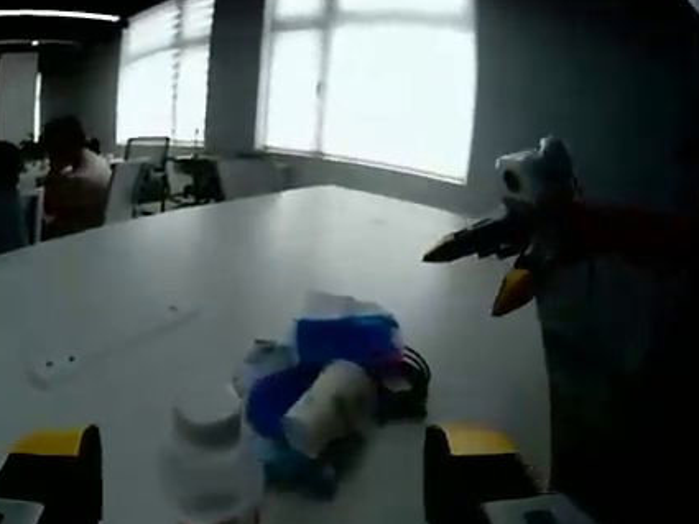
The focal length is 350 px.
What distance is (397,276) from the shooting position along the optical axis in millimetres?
696

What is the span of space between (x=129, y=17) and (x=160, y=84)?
1.354 metres

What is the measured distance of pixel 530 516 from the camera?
236 millimetres

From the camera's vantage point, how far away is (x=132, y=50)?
10.328 ft

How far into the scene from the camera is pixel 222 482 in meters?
0.146

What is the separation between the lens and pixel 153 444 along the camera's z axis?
27.0 centimetres

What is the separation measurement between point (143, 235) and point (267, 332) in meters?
0.511

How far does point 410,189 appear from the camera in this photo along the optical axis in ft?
7.666

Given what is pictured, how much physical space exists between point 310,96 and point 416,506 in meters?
2.736

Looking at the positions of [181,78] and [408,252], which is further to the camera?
[181,78]

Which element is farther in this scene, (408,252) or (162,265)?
(408,252)

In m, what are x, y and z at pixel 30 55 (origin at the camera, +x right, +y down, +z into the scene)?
(-4.355, -3.089, 2.727)

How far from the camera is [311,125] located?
258.5 centimetres

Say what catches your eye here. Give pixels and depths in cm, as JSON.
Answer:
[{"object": "cup", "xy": [324, 406], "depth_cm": 29.7}, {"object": "bottle", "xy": [214, 482], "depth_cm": 14.4}]

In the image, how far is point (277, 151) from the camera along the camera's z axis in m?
2.753

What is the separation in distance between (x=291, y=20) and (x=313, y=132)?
1001 mm

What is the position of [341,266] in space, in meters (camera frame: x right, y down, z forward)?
(-0.017, 0.010, 0.710)

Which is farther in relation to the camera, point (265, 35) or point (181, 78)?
point (181, 78)
